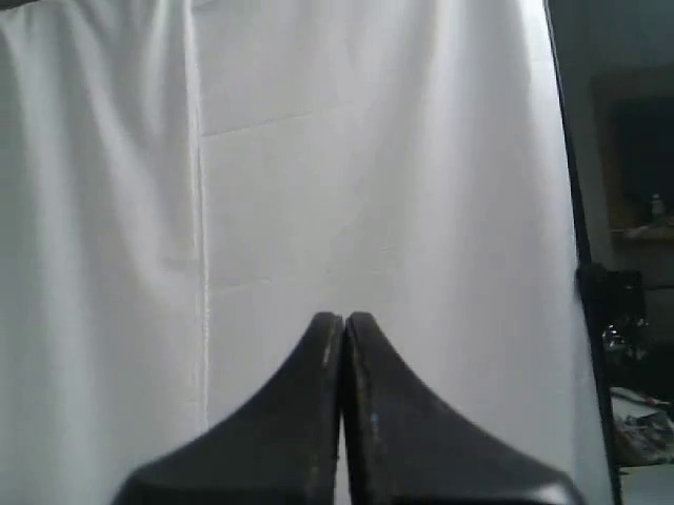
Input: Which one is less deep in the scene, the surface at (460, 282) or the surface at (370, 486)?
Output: surface at (370, 486)
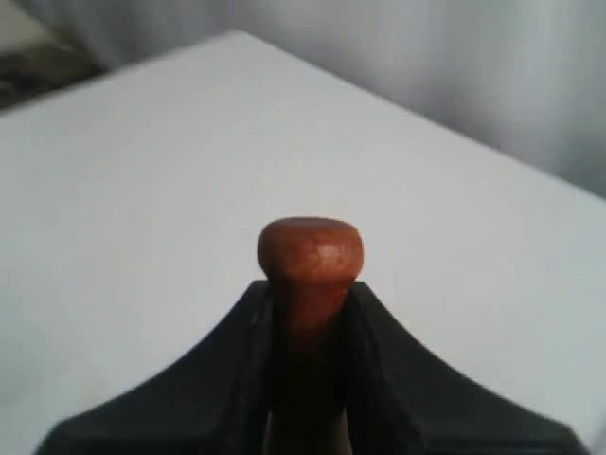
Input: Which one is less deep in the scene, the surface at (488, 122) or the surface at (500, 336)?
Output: surface at (500, 336)
